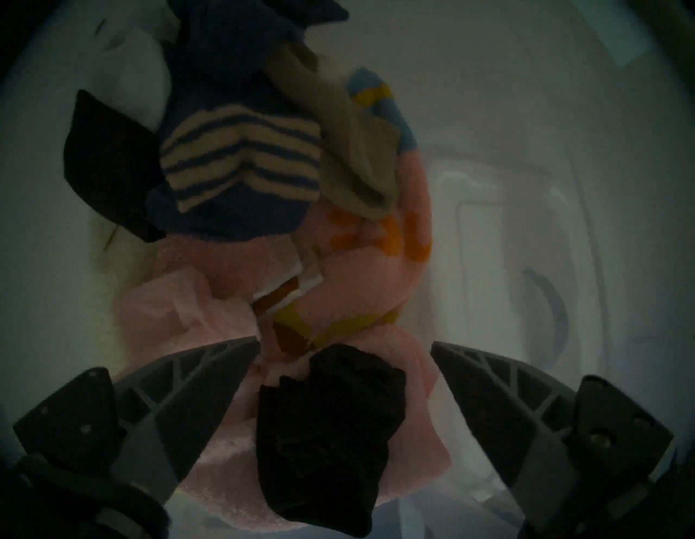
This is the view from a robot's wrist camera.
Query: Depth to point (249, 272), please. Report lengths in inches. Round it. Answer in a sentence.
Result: I'd say 6 inches.
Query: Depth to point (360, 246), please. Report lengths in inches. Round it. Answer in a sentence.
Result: I'd say 7 inches.
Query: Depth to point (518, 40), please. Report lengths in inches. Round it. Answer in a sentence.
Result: I'd say 14 inches.
